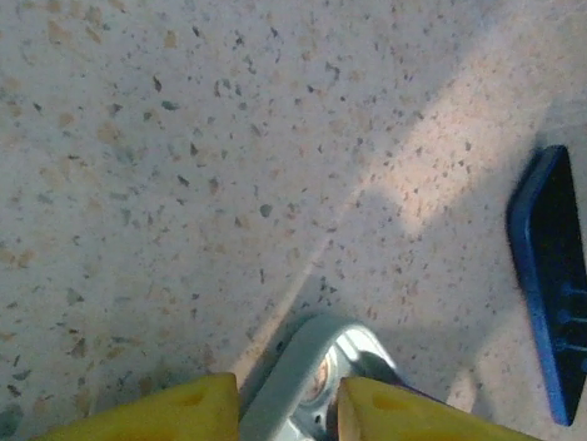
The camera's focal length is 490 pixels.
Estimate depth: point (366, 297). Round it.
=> 14 cm.
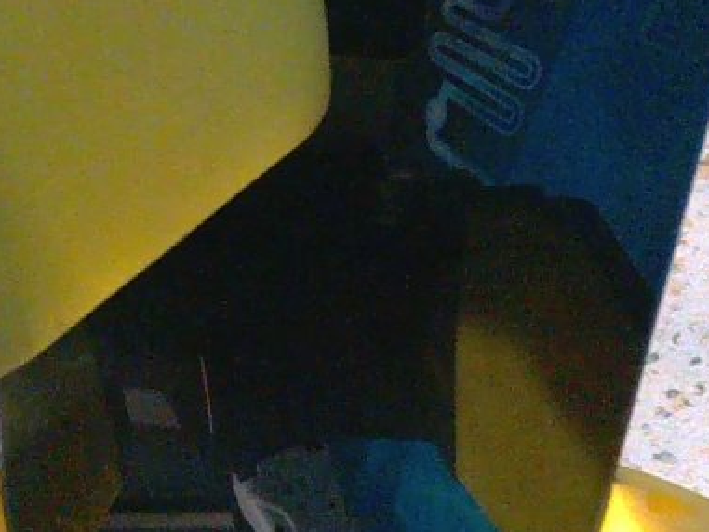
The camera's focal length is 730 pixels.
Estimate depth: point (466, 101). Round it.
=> 7 cm.
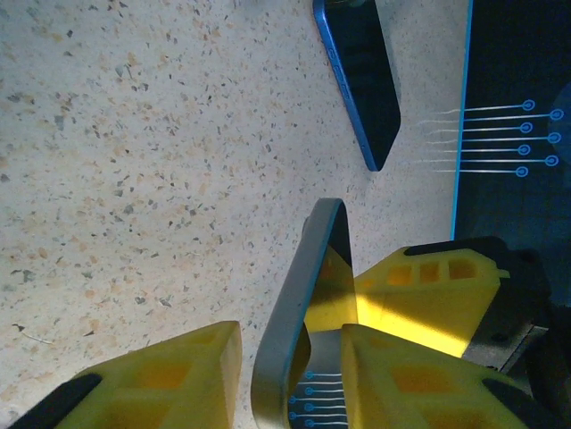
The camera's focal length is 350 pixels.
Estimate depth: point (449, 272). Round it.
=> 14 cm.
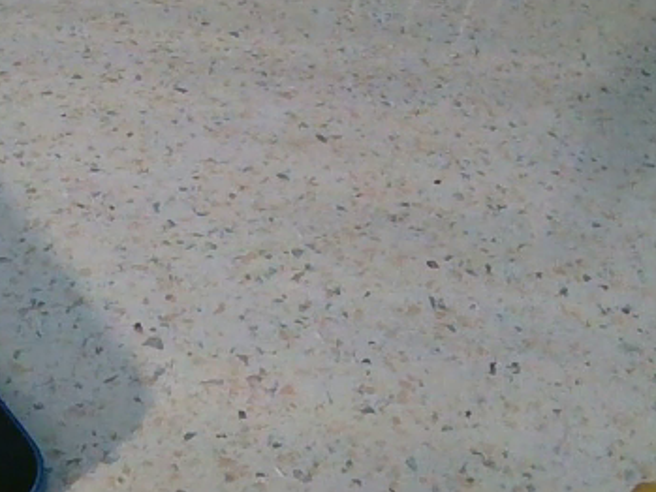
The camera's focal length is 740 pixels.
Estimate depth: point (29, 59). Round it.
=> 28 cm.
